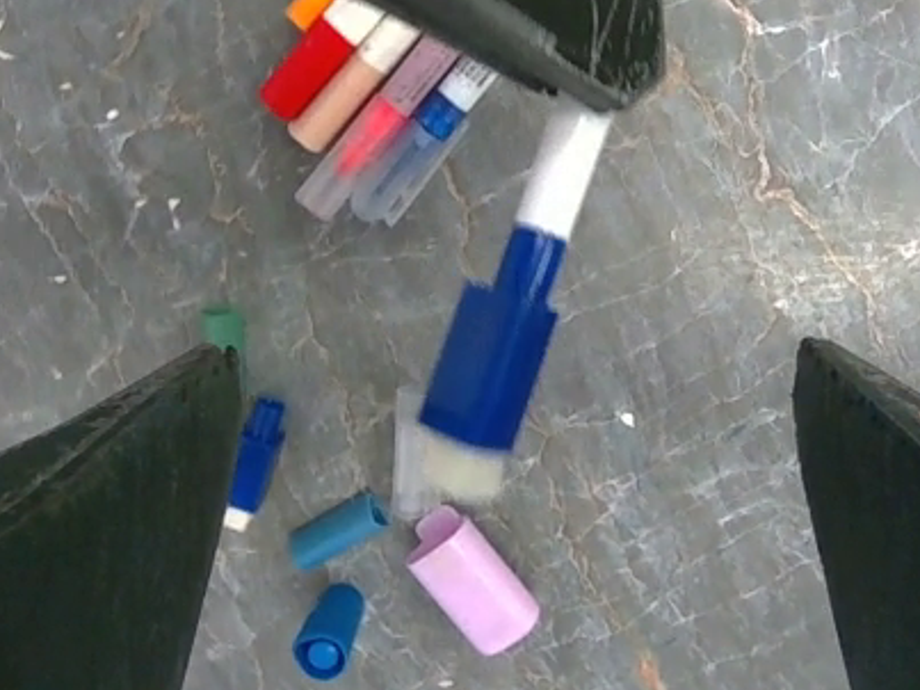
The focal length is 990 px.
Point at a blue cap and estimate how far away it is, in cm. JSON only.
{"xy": [327, 640], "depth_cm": 28.6}
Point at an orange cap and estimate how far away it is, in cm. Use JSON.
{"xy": [300, 10], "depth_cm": 27.6}
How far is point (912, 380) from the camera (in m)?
0.301
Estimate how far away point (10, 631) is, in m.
0.082
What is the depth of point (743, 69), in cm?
28.7
